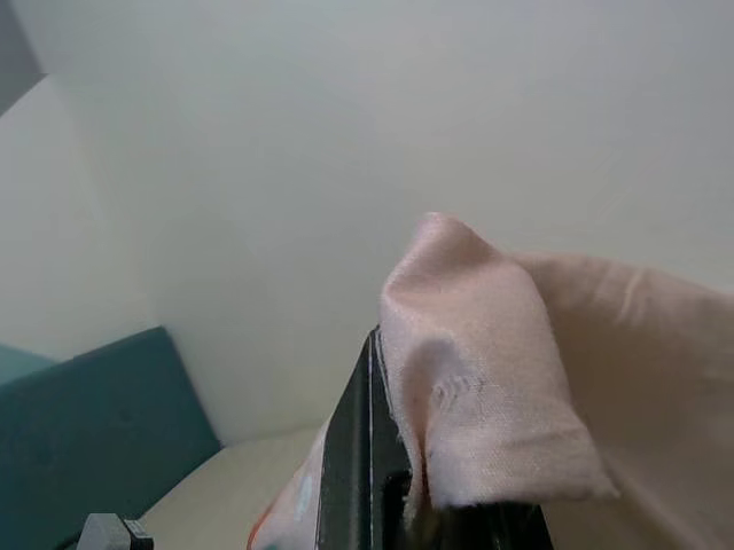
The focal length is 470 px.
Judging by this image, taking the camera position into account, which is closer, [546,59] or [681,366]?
[681,366]

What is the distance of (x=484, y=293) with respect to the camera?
0.256 ft

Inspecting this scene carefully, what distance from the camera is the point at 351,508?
64 mm

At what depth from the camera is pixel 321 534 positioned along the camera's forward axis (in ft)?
0.21

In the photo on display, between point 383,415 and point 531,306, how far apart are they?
2.9 cm

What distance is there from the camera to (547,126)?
83.5cm

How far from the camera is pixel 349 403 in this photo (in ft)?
0.25

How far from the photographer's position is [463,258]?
0.09 meters

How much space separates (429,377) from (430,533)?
20 mm

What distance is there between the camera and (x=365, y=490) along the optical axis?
6.5 cm

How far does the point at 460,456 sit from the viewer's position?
6.1 cm

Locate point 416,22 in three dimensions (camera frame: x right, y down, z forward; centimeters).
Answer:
(9.1, -45.0, 83.7)

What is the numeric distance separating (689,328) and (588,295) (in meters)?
0.03

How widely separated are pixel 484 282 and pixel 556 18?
88.6cm

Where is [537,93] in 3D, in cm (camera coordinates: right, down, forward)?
(30.5, -31.7, 82.6)

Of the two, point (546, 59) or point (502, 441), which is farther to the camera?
point (546, 59)

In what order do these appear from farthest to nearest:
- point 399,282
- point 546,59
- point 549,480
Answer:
point 546,59, point 399,282, point 549,480

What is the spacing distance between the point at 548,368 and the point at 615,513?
0.164ft

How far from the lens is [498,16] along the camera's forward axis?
0.81 m

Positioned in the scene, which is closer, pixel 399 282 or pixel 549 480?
pixel 549 480

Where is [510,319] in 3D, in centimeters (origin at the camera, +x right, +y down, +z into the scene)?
(2.2, 0.7, 7.1)

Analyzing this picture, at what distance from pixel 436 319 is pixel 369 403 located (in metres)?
0.02

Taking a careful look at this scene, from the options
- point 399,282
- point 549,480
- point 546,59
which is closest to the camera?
point 549,480
